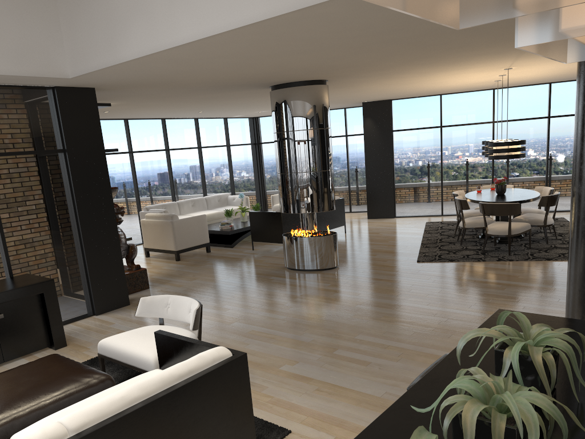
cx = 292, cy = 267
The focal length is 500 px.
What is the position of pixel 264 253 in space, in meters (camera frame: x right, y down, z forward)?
(-0.52, -0.26, 9.29)

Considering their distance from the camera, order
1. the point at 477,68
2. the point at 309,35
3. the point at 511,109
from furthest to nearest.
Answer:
1. the point at 511,109
2. the point at 477,68
3. the point at 309,35

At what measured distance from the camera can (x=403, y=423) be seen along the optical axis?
1.43 meters

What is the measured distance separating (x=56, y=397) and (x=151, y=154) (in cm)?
910

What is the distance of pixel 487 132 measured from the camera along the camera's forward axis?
11.2 m

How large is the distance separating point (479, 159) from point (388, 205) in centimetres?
225

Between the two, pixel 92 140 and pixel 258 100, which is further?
pixel 258 100

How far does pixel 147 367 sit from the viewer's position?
377 centimetres

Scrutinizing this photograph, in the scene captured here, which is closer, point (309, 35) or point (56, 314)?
point (309, 35)

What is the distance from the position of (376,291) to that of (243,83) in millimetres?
3276

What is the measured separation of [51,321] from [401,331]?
357 centimetres

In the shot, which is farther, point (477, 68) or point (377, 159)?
point (377, 159)

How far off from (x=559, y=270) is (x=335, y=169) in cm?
781

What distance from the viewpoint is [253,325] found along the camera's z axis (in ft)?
18.1

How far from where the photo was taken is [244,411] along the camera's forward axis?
113 inches

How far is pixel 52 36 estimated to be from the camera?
16.7 ft

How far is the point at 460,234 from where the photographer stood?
29.0 feet

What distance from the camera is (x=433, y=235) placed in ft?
31.5

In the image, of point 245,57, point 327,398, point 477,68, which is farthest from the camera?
point 477,68

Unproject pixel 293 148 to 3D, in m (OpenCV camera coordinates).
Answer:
(0.02, -1.72, 7.28)

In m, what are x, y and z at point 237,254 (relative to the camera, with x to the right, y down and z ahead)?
(-1.03, -0.25, 9.38)

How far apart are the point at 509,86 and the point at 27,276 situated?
32.4 ft

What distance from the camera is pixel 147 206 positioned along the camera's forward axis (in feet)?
36.6
